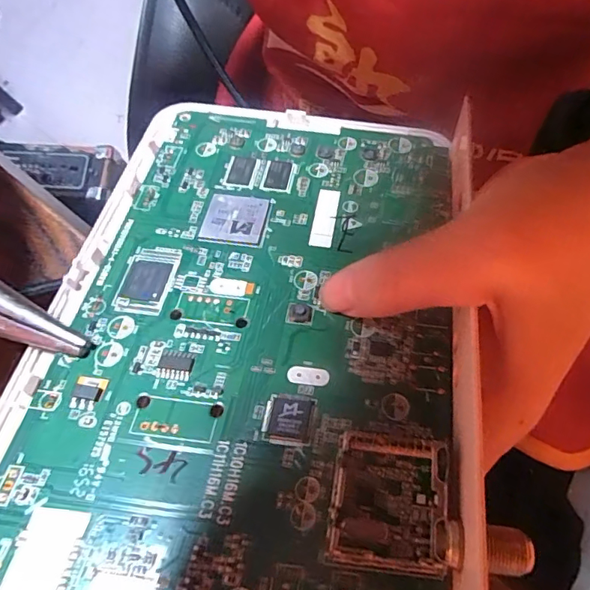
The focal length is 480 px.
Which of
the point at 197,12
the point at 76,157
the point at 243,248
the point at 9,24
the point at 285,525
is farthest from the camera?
the point at 9,24

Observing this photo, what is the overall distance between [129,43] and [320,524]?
1354 mm

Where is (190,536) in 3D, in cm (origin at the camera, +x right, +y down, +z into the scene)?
(-2.2, 5.4, 11.0)

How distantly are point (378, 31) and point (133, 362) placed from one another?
156 millimetres

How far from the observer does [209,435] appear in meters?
0.122

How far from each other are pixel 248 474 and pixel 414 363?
0.168 ft

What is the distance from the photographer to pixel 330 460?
0.378 ft

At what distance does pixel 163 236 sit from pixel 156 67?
1.079 feet

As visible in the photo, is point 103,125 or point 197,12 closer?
point 197,12

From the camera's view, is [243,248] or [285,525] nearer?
[285,525]

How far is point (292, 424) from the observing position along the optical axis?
0.120 m

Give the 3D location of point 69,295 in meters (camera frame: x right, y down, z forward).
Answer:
(-0.067, 0.000, 0.156)

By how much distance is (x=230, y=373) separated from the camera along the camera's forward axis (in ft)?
0.429

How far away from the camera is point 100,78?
117.7 centimetres

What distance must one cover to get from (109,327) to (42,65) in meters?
1.208

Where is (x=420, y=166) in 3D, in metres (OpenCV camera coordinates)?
(0.047, -0.047, 0.170)

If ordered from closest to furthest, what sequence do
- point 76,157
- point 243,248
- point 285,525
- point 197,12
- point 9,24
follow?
point 285,525
point 243,248
point 197,12
point 76,157
point 9,24

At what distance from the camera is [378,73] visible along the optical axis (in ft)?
0.704

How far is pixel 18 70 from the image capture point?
3.631 ft

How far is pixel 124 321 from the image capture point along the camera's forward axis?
14.2 cm

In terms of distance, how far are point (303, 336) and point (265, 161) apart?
0.073m

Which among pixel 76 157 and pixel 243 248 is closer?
pixel 243 248

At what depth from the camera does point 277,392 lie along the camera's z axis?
12.7cm
